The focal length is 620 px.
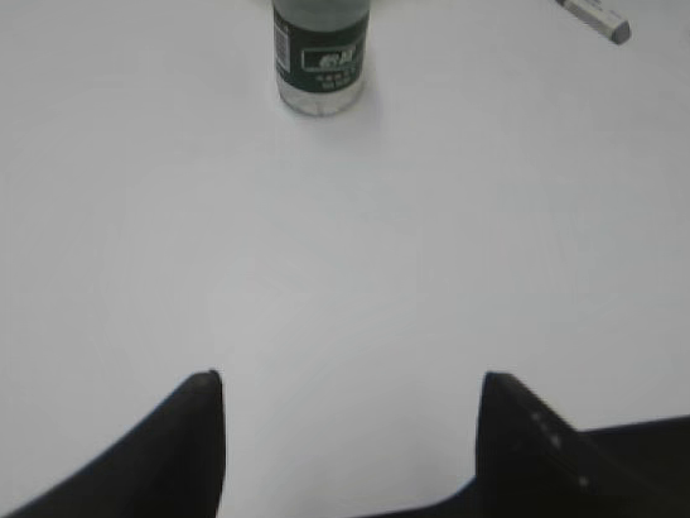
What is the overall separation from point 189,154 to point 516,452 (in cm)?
34.0

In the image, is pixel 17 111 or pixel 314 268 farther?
pixel 17 111

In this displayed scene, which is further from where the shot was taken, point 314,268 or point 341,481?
point 314,268

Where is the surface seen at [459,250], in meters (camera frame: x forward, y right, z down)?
(0.374, 0.069, -0.005)

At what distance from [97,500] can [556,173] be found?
1.237 ft

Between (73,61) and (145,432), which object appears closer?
(145,432)

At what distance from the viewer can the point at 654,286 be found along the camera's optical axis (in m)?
0.369

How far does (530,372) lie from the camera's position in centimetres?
34.2

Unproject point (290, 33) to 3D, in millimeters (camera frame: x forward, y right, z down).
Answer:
(359, -32, -131)

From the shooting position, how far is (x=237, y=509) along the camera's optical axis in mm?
303

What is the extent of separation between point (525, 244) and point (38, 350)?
0.929ft

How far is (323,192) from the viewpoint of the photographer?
1.275 feet

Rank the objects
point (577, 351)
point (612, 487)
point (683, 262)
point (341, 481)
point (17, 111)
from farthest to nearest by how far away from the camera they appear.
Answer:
point (17, 111), point (683, 262), point (577, 351), point (341, 481), point (612, 487)

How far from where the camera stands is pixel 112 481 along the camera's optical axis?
0.080m

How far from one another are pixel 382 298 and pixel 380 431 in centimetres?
7.5

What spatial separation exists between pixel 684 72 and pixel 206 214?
0.352 meters

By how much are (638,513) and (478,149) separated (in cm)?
35.6

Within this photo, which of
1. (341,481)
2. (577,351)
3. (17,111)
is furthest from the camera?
(17,111)

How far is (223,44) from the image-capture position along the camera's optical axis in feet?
1.454

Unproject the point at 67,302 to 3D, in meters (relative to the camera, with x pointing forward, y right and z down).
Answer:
(0.347, -0.155, 0.024)

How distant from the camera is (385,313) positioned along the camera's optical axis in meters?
0.353

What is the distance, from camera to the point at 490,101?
430 millimetres

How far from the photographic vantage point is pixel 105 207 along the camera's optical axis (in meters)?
0.376
